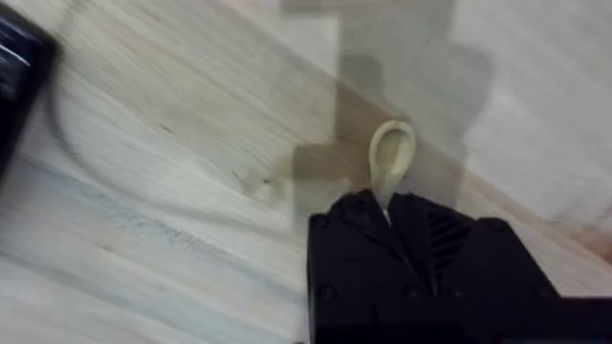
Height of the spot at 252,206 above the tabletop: 0.0 centimetres
